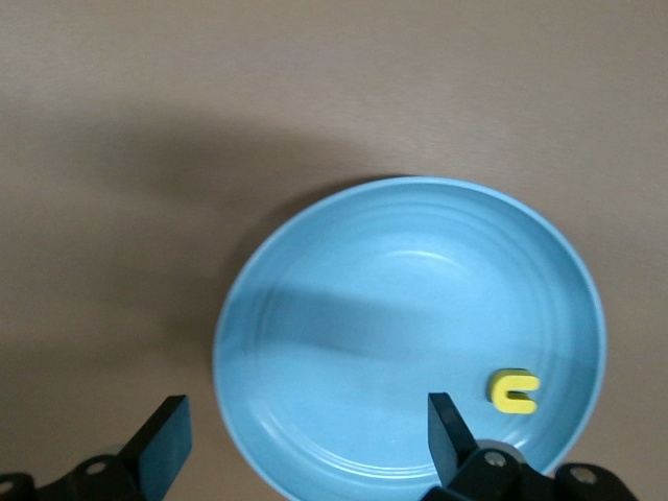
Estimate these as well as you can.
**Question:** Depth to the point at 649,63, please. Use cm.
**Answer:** 19.4

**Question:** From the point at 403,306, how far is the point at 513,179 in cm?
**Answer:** 8.6

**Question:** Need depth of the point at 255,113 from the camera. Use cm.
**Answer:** 19.6

